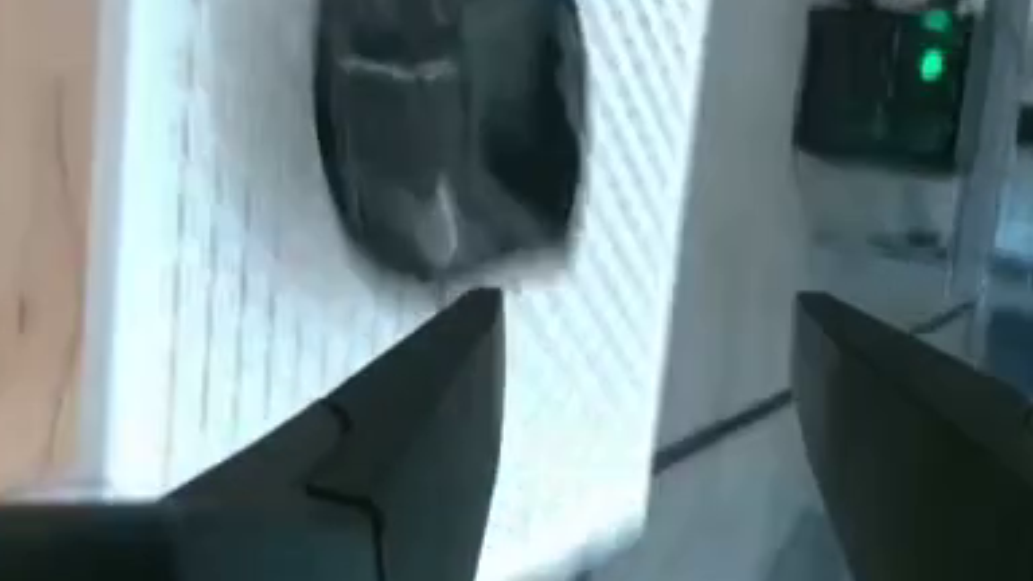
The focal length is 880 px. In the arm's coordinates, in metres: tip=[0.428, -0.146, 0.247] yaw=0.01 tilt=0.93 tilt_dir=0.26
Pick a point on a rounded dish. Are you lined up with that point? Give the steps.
Rounded dish: pixel (447, 87)
Where the gripper would land if lowered vertically: (168, 211)
Gap right in the image ≈ 0.069 m
Gap up in the image ≈ 0.022 m
Image right, in the arm's axes = (cos(yaw), sin(yaw)) = (cos(0.01), sin(0.01)) = (1.000, 0.010)
Image up, in the arm's axes = (-sin(yaw), cos(yaw)) = (-0.010, 1.000)
Move = gap right · image right + gap up · image up = 0.069 · (1.000, 0.010) + 0.022 · (-0.010, 1.000) = (0.069, 0.023) m
Target = tip + move = (0.428, -0.146) + (0.069, 0.023) = (0.497, -0.123) m
Distance to move = √(0.069² + 0.023²) = 0.073 m
Lined up (within 0.02 m)? 0.073 ≥ 0.02, so no
